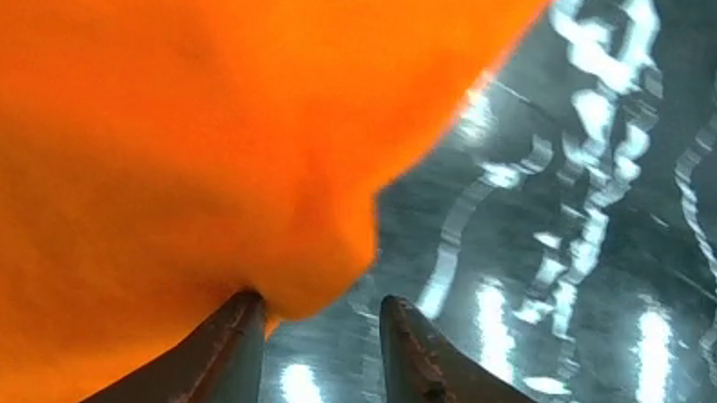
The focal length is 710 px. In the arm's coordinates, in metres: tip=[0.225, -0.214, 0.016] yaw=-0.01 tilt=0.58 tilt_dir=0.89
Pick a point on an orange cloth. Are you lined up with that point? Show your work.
Orange cloth: pixel (108, 57)
Going straight down, the gripper lands at: (308, 306)
Gap right in the picture ≈ -0.037 m
Gap up in the picture ≈ 0.056 m
Picture right, in the arm's axes = (cos(yaw), sin(yaw)) = (cos(-0.01), sin(-0.01)) = (1.000, -0.010)
Picture up, in the arm's axes = (-sin(yaw), cos(yaw)) = (0.010, 1.000)
Move = gap right · picture right + gap up · picture up = -0.037 · (1.000, -0.010) + 0.056 · (0.010, 1.000) = (-0.036, 0.056) m
New position = tip + move = (0.225, -0.214) + (-0.036, 0.056) = (0.189, -0.158) m
Length of the move = √((-0.036)² + 0.056²) = 0.067 m
Lined up (within 0.02 m)? 0.067 ≥ 0.02, so no
